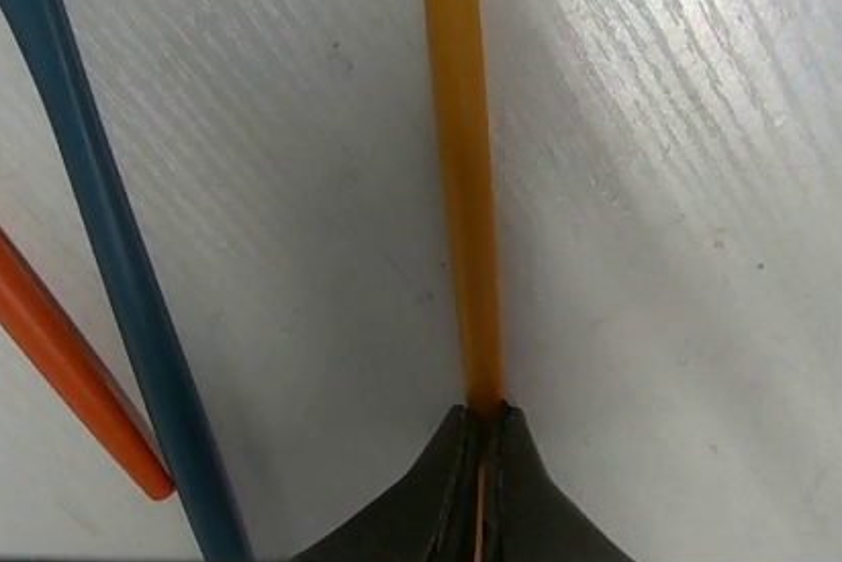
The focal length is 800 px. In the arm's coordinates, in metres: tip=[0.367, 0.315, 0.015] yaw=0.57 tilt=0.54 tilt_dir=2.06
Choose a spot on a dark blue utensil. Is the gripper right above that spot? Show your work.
Dark blue utensil: pixel (97, 178)
Spot straight below the gripper: (487, 422)
Gap right in the image ≈ -0.062 m
Gap up in the image ≈ 0.046 m
Image right, in the arm's axes = (cos(yaw), sin(yaw)) = (cos(0.57), sin(0.57)) = (0.842, 0.540)
Image up, in the arm's axes = (-sin(yaw), cos(yaw)) = (-0.540, 0.842)
Move = gap right · image right + gap up · image up = -0.062 · (0.842, 0.540) + 0.046 · (-0.540, 0.842) = (-0.077, 0.005) m
Goal = tip + move = (0.367, 0.315) + (-0.077, 0.005) = (0.290, 0.320) m
Distance to move = √((-0.077)² + 0.005²) = 0.077 m
Lined up (within 0.02 m)? 0.077 ≥ 0.02, so no
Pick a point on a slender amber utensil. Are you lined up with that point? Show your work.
Slender amber utensil: pixel (460, 139)
Spot straight below the gripper: (487, 422)
Gap right in the image ≈ -0.003 m
Gap up in the image ≈ 0.052 m
Image right, in the arm's axes = (cos(yaw), sin(yaw)) = (cos(0.57), sin(0.57)) = (0.842, 0.540)
Image up, in the arm's axes = (-sin(yaw), cos(yaw)) = (-0.540, 0.842)
Move = gap right · image right + gap up · image up = -0.003 · (0.842, 0.540) + 0.052 · (-0.540, 0.842) = (-0.031, 0.042) m
Goal = tip + move = (0.367, 0.315) + (-0.031, 0.042) = (0.336, 0.357) m
Distance to move = √((-0.031)² + 0.042²) = 0.052 m
Lined up (within 0.02 m)? 0.052 ≥ 0.02, so no
